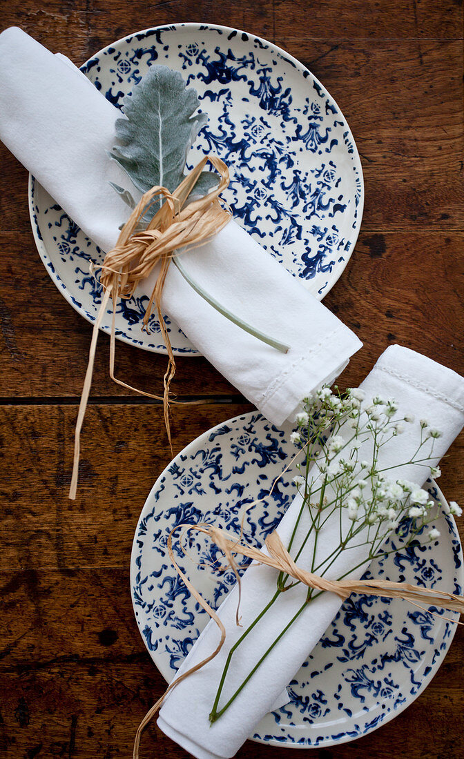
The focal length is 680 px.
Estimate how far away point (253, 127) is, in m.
0.475
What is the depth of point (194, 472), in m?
0.458
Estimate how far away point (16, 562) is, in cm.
47.9
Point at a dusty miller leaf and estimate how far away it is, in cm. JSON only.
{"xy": [159, 132], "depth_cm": 42.5}
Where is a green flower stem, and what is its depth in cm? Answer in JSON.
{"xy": [228, 662], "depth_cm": 40.4}
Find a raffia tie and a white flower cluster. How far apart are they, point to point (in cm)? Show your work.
Raffia tie: pixel (142, 265), depth ~ 41.9 cm
White flower cluster: pixel (364, 476), depth ~ 41.7 cm
Offset in the image plane ~ 19.0 cm
Depth offset = 41.9 - 41.7 = 0.2 cm
Distance = sqrt(offset in the image plane**2 + depth offset**2) = sqrt(19.0**2 + 0.2**2) = 19.0 cm
